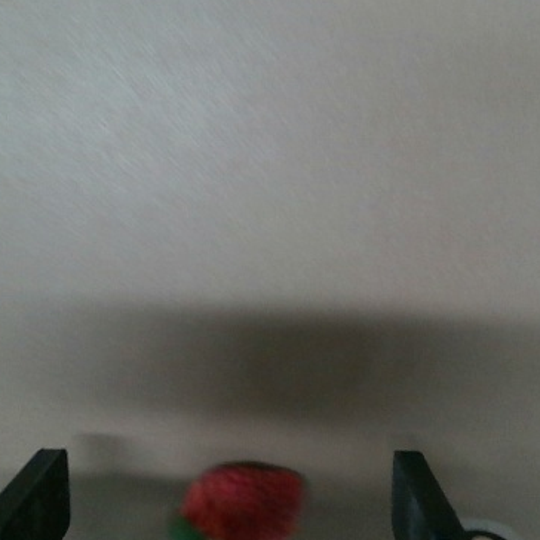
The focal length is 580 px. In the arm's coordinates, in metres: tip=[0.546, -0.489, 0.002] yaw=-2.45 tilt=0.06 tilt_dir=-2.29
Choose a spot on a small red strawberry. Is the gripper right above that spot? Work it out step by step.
Small red strawberry: at (235, 524)
Where the gripper would land: (231, 451)
Error right in the image ≈ 0.001 m
Error up in the image ≈ -0.016 m
Image right, in the arm's axes = (cos(yaw), sin(yaw)) = (cos(-2.45), sin(-2.45)) = (-0.770, -0.638)
Image up, in the arm's axes = (-sin(yaw), cos(yaw)) = (0.638, -0.770)
Move = error right × image right + error up × image up = 0.001 × (-0.770, -0.638) + (-0.016) × (0.638, -0.770) = (-0.011, 0.012) m
Goal = tip + move = (0.546, -0.489) + (-0.011, 0.012) = (0.535, -0.477) m
Distance to move = √((-0.011)² + 0.012²) = 0.016 m
Lined up (within 0.02 m)? 0.016 < 0.02, so yes
